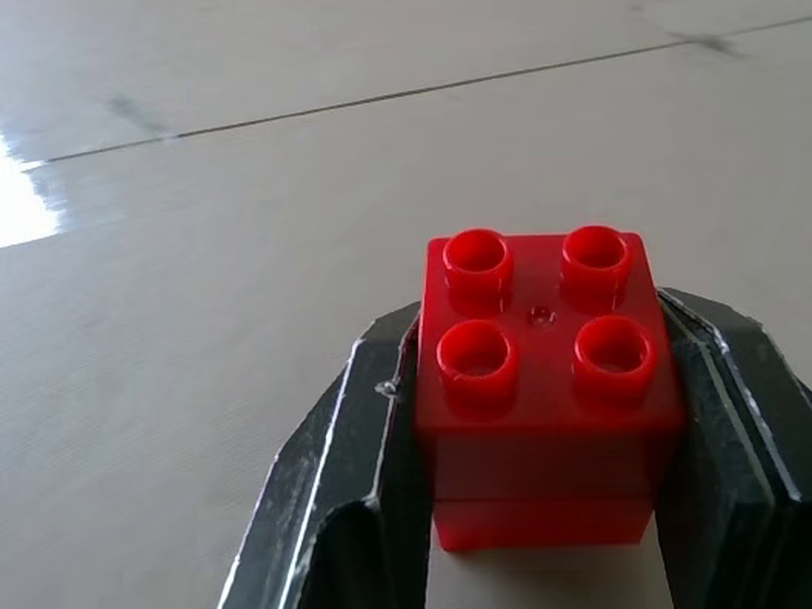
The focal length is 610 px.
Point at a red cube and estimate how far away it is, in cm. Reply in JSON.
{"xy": [548, 420], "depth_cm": 6.6}
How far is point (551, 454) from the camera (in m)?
0.070
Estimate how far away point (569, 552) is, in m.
0.088
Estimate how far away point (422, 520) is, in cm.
7.1
